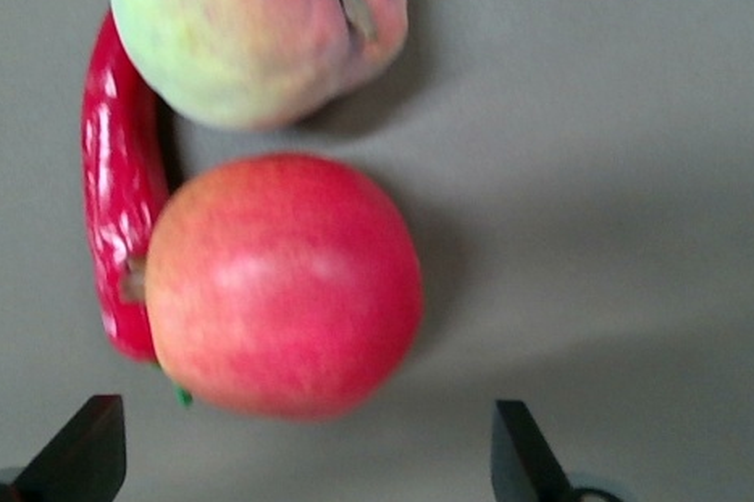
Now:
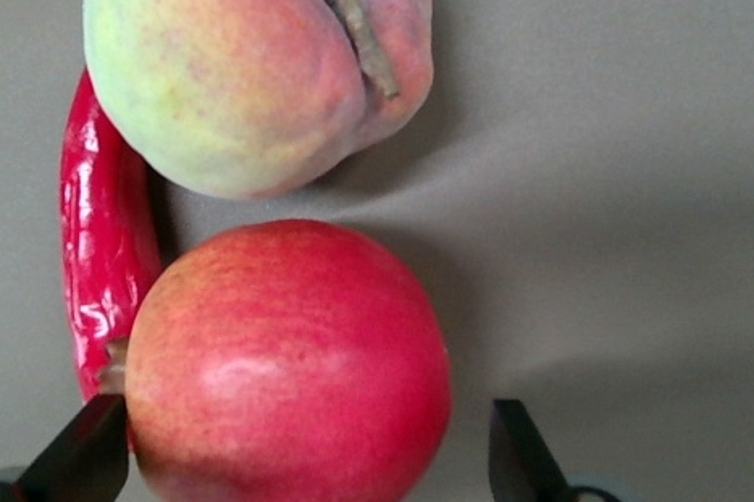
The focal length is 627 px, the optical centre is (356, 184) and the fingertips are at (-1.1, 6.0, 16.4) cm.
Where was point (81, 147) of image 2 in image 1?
[101, 90]
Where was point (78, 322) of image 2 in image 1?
[99, 245]
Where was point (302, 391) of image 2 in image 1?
[297, 281]
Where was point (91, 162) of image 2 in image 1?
[109, 103]
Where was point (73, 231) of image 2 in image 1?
[94, 165]
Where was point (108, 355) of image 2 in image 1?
[128, 269]
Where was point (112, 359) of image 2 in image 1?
[131, 271]
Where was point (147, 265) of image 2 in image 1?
[159, 197]
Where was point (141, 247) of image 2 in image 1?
[153, 182]
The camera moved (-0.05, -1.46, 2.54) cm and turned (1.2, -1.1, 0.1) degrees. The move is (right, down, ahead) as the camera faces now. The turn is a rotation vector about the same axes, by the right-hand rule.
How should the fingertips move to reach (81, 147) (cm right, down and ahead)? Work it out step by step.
Same point in image 1: (101, 90)
Lens distortion: small
Without the rotation = (101, 90) rotated by (-1.2, 1.1, -0.1) degrees = (115, 104)
Shift in y = 104 - 147 = -43 px
Pixels from centre = 104 - 184 = -80 px
Depth = (focal length * move down - pixels from centre * move ahead) / shift = (627 * (-1.46) - (-80) * 2.54) / (-43) = (-915.42 - (-203.2)) / (-43) = -712.22 / (-43) = 16.6 cm
Right of the camera = (x - centre x) * depth / focal length = (81 - 356) * 16.6 / 627 = -7.3 cm
Down from the camera = (y - centre y) * depth / focal length = (147 - 184) * 16.6 / 627 = -1.0 cm
Offset = (right, down, depth) - fingertips = (-7.3, -1.0, 16.6) - (-1.1, 6.0, 16.4) = (-6.2, -7.0, 0.2) cm
Between the fingers? no
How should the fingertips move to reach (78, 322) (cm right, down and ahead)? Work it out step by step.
Same point in image 1: (99, 245)
Lens distortion: small
Without the rotation = (99, 245) rotated by (-1.2, 1.1, -0.1) degrees = (113, 258)
Shift in y = 258 - 322 = -64 px
Pixels from centre = 258 - 184 = 74 px
Depth = (focal length * move down - pixels from centre * move ahead) / shift = (627 * (-1.46) - 74 * 2.54) / (-64) = (-915.42 - 187.96) / (-64) = -1103.38 / (-64) = 17.2 cm
Right of the camera = (x - centre x) * depth / focal length = (78 - 356) * 17.2 / 627 = -7.6 cm
Down from the camera = (y - centre y) * depth / focal length = (322 - 184) * 17.2 / 627 = 3.8 cm
Offset = (right, down, depth) - fingertips = (-7.6, 3.8, 17.2) - (-1.1, 6.0, 16.4) = (-6.5, -2.2, 0.8) cm
Between the fingers? no
